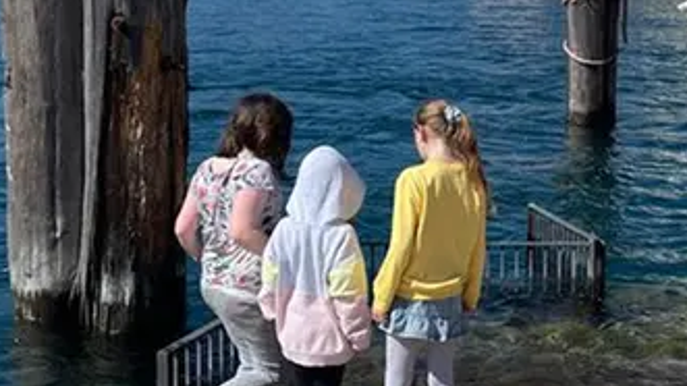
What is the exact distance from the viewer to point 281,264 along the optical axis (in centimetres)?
517

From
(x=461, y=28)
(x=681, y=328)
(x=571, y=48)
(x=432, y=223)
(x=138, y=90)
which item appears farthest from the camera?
(x=461, y=28)

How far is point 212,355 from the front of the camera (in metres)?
6.73

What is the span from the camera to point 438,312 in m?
5.10

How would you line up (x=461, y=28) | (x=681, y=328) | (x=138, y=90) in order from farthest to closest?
(x=461, y=28)
(x=681, y=328)
(x=138, y=90)

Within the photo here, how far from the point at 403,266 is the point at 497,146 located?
37.7 ft

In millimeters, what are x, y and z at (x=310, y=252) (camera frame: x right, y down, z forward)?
(-117, 215, 5096)

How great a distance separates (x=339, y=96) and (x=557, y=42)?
1059 centimetres

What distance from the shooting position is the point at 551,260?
9563 mm

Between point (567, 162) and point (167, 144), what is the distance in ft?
26.6

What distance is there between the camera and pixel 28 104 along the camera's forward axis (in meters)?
7.67

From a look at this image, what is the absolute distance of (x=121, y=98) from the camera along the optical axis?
7.50 metres

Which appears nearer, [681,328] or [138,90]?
[138,90]

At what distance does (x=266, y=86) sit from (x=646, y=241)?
12.4m

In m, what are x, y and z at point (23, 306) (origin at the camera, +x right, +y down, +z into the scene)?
(-1.81, 0.64, 8.20)

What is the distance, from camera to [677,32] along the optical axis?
31.4 m

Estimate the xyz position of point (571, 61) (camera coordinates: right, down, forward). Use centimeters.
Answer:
(276, -159, 1630)

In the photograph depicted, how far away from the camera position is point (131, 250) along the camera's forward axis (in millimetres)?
7870

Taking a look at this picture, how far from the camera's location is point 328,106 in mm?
20286

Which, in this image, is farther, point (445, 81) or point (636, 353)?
point (445, 81)

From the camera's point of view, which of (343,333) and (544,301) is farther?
(544,301)

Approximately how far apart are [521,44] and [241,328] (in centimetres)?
2529

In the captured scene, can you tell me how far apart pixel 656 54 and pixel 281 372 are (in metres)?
22.0
